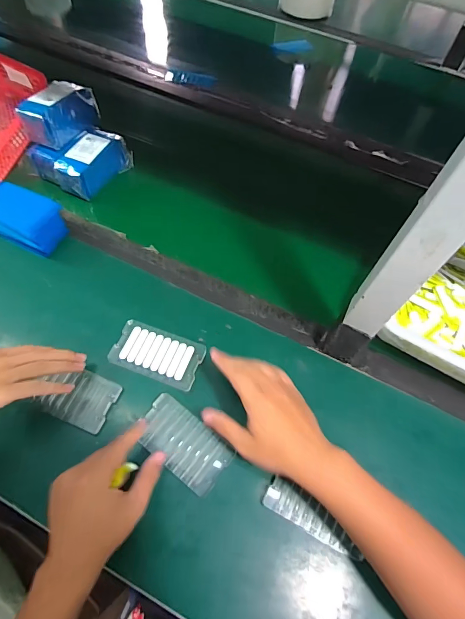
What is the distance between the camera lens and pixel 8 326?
20.69 inches

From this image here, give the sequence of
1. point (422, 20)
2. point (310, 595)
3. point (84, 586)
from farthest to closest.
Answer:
point (422, 20) > point (310, 595) > point (84, 586)

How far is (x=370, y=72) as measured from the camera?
148.1 cm

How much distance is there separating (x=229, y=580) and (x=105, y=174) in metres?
0.654

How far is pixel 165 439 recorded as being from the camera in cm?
44.3

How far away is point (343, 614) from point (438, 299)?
405mm

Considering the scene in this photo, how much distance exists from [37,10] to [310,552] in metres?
2.034

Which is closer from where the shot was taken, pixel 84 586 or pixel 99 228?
pixel 84 586

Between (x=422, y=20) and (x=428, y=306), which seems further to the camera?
(x=422, y=20)

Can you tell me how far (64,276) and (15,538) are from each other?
391 mm

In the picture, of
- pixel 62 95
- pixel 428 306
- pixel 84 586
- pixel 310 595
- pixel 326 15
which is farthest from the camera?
pixel 326 15

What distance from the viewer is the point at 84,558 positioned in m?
0.336

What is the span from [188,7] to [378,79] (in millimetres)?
802

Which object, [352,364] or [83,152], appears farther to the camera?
[83,152]

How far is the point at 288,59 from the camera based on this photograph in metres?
1.111

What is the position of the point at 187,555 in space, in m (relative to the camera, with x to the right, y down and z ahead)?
(-0.050, 0.276, 0.396)

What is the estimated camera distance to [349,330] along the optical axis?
1.466 feet

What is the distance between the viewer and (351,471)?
369 millimetres

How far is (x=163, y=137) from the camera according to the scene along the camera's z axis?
1.179 m

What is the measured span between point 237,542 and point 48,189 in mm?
668

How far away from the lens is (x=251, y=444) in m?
0.384

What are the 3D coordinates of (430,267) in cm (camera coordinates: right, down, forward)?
(17.6, -3.7, 31.5)

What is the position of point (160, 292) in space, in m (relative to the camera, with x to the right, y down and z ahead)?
(-0.113, -0.027, 0.554)
